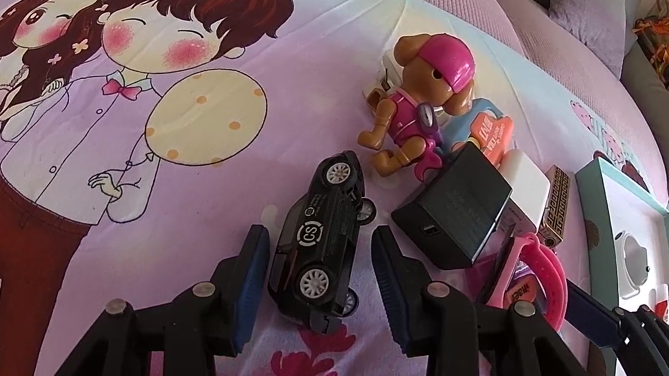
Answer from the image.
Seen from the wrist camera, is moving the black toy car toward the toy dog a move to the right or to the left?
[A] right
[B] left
[A] right
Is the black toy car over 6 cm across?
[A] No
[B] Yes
[A] No
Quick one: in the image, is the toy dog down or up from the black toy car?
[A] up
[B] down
[A] up
